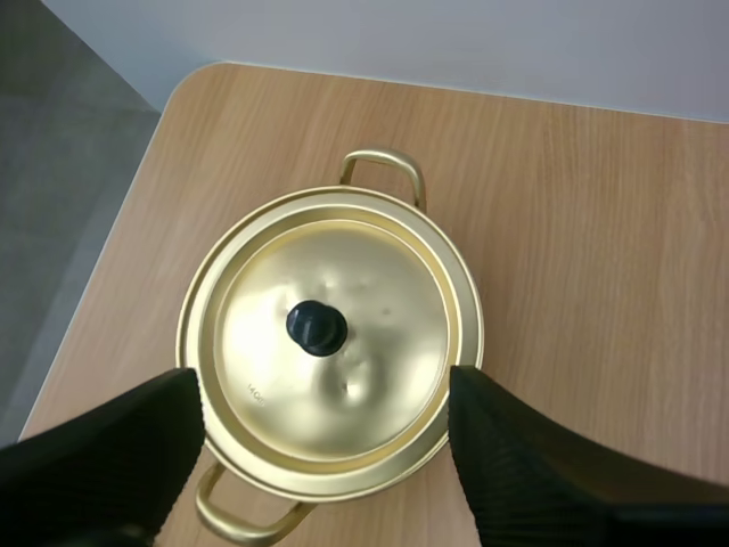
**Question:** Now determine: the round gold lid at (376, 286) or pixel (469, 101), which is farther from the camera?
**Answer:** pixel (469, 101)

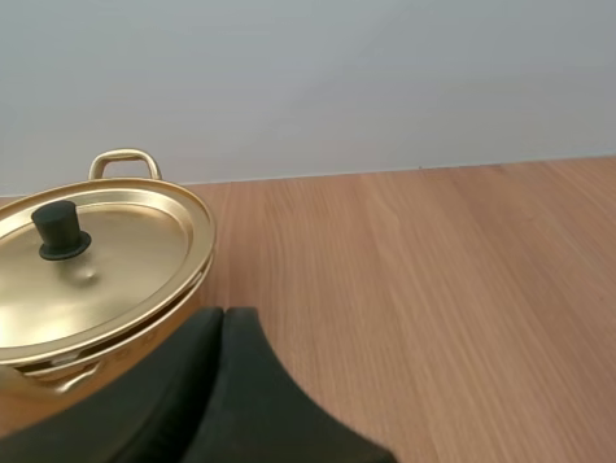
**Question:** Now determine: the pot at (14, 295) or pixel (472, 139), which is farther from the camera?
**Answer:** pixel (472, 139)

